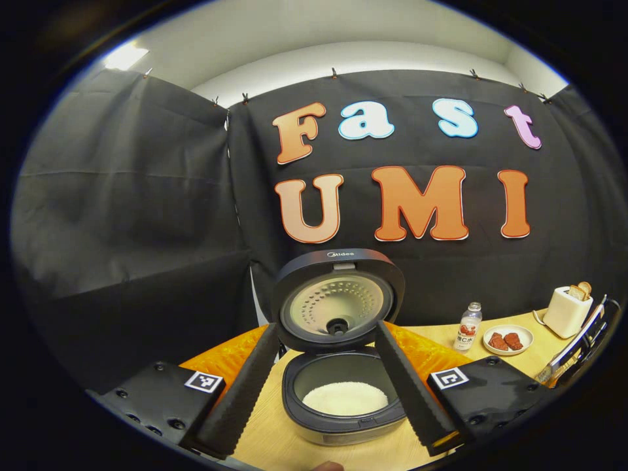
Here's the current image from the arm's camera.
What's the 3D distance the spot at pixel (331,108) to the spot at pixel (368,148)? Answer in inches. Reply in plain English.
Between the spot at pixel (331,108) and the spot at pixel (368,148), the distance is 12 in.
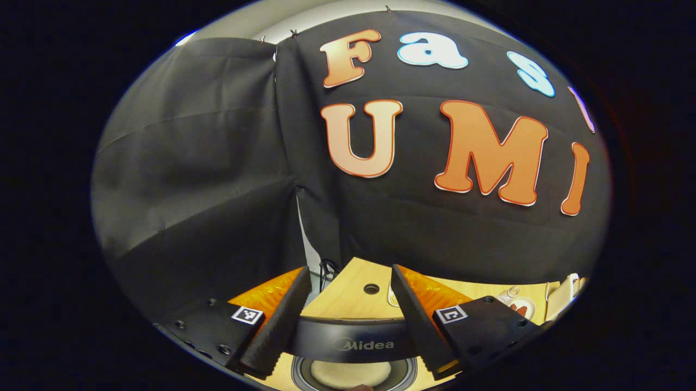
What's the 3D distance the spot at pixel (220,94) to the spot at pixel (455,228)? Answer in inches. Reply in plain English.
Between the spot at pixel (220,94) and the spot at pixel (455,228), the distance is 41 in.
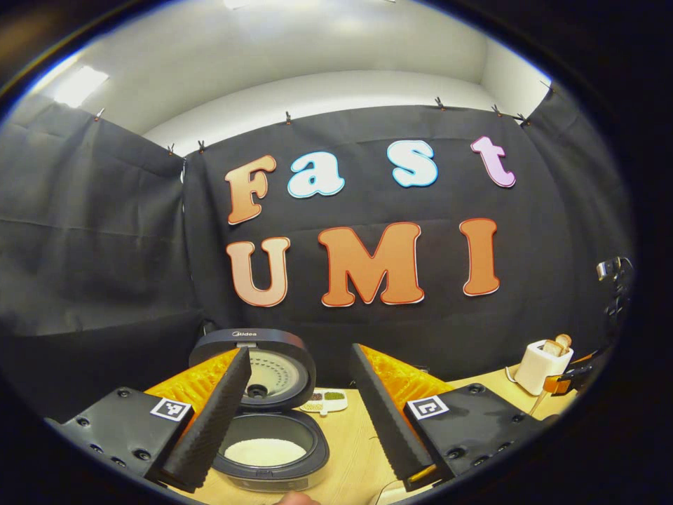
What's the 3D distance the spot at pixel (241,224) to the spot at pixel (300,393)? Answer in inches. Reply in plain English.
Between the spot at pixel (241,224) and the spot at pixel (300,393), the distance is 32 in.
